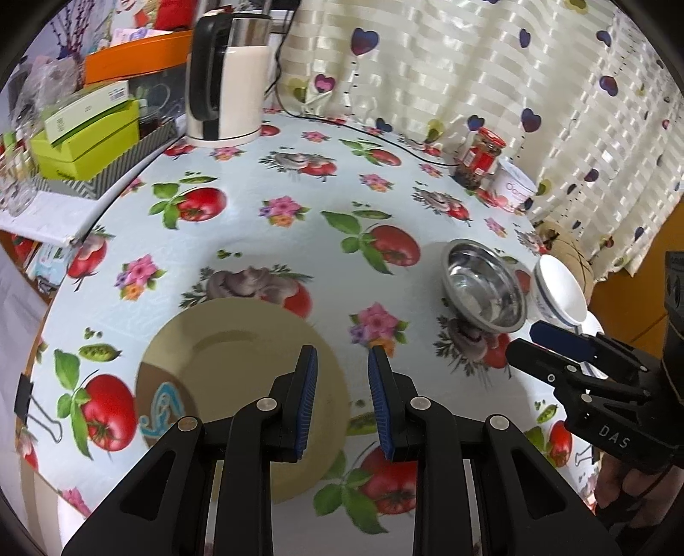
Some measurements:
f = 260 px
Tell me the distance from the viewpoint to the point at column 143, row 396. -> The point at column 143, row 396 sits 5.0in from the camera.
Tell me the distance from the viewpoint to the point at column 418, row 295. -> The point at column 418, row 295 sits 10.9in from the camera.
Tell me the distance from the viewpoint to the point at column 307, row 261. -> The point at column 307, row 261 sits 10.5in from the camera.
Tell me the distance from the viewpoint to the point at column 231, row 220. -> The point at column 231, row 220 sits 10.8in from the camera.
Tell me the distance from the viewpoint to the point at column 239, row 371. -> The point at column 239, row 371 sits 6.9in from the camera.
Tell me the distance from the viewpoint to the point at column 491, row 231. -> The point at column 491, row 231 sits 16.1in from the camera.
